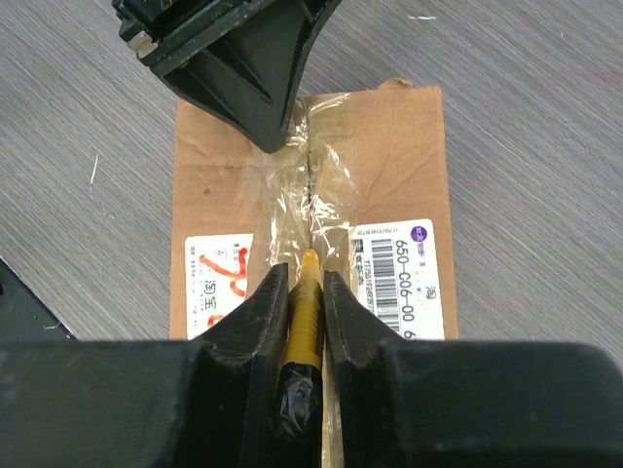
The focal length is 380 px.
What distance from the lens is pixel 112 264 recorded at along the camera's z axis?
11.54 inches

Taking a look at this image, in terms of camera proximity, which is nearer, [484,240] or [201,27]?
[201,27]

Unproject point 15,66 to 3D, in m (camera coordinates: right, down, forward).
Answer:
(-0.249, -0.139, 0.316)

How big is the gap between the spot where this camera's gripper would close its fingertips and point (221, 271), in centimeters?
6.4

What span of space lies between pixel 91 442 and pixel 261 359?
36 millimetres

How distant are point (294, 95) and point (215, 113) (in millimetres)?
37

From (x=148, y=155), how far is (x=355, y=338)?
277 millimetres

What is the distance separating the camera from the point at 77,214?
0.299 meters

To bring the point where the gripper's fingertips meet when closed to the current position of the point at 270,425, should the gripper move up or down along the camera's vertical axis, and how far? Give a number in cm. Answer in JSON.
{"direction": "down", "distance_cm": 2.1}

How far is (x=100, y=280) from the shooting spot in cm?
29.2

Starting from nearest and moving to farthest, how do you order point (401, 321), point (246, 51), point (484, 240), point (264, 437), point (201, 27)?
point (264, 437) → point (201, 27) → point (246, 51) → point (401, 321) → point (484, 240)

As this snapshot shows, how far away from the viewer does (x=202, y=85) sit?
160mm

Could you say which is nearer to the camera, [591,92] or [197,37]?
[197,37]

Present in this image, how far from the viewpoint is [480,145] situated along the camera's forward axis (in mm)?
296

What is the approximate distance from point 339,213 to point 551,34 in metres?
0.256

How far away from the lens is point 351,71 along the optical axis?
0.306 metres

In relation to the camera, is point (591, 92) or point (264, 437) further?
point (591, 92)

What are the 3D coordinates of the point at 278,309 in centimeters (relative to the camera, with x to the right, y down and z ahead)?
(-0.9, 2.0, 9.9)

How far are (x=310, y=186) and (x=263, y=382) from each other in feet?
0.483

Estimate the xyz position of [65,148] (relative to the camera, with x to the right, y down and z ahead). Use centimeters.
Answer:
(-20.0, -6.9, 30.6)

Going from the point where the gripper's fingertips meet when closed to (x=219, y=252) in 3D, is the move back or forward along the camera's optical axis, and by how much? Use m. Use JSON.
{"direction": "forward", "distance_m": 0.048}

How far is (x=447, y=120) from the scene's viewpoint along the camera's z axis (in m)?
0.299

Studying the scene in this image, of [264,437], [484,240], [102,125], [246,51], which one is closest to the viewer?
[264,437]

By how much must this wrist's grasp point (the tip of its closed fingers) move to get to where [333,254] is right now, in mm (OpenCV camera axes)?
(13, -7, 47)

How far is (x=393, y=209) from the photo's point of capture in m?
0.199

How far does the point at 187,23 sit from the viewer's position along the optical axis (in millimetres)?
128

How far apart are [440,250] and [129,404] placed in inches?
7.19
